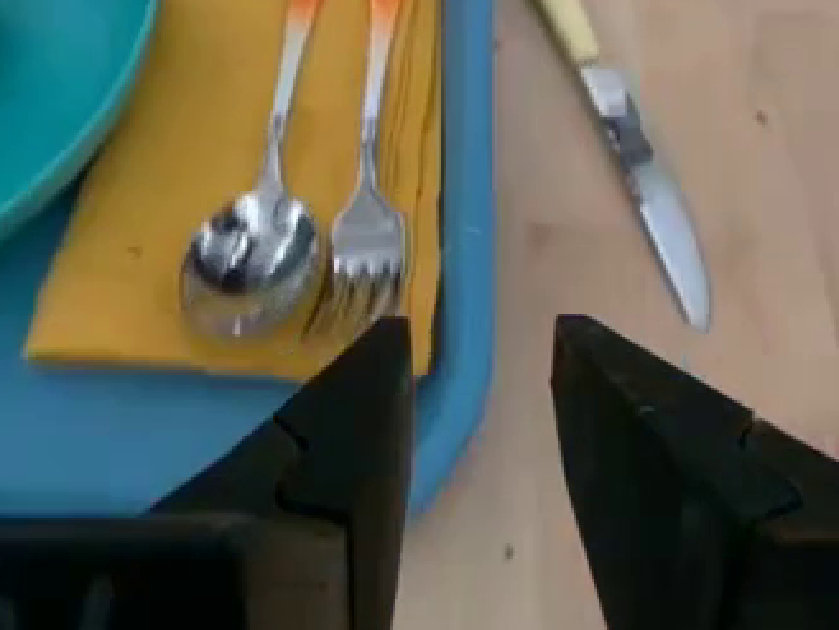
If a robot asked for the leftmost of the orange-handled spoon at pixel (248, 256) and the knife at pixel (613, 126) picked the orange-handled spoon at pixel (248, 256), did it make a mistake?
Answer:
No.
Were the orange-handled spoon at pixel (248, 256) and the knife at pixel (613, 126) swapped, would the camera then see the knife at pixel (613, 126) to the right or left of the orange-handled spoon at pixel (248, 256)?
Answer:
Left.
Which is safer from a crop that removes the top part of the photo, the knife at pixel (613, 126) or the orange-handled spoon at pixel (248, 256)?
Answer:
The orange-handled spoon.
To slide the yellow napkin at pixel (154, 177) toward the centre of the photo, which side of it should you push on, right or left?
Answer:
Left.
